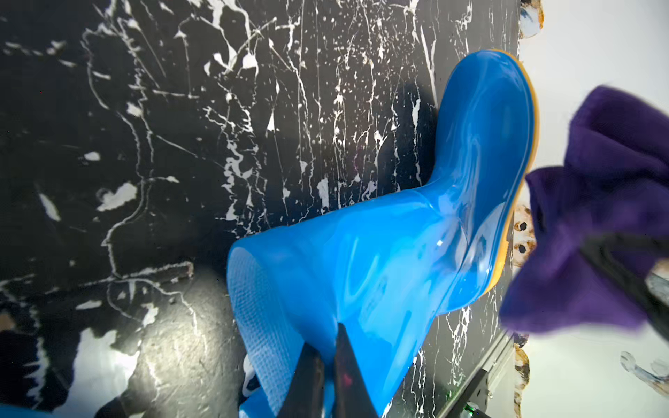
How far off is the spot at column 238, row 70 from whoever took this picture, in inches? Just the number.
5.0
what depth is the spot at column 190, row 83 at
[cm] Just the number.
11.4
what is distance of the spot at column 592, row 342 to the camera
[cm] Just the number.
45.0
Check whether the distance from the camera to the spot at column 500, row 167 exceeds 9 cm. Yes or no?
Yes
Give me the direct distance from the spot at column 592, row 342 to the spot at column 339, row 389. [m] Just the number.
0.671
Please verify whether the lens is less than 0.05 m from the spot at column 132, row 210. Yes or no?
No
